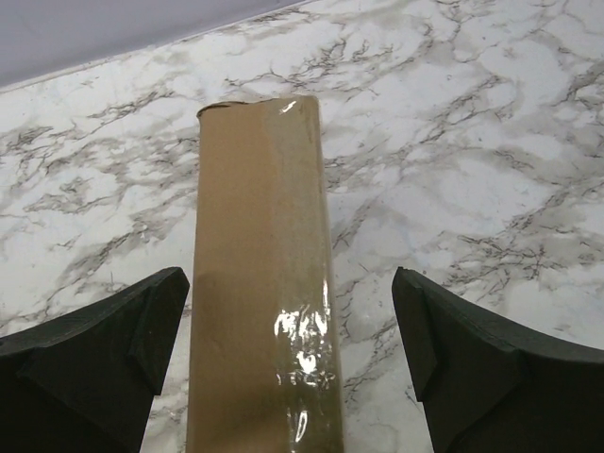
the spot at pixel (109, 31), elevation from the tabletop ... 22 mm
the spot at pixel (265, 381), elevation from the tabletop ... 184 mm
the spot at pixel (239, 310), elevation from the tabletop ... 183 mm
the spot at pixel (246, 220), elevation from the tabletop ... 183 mm
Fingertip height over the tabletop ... 194 mm
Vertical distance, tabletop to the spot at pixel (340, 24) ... 0 mm
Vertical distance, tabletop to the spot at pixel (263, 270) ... 184 mm
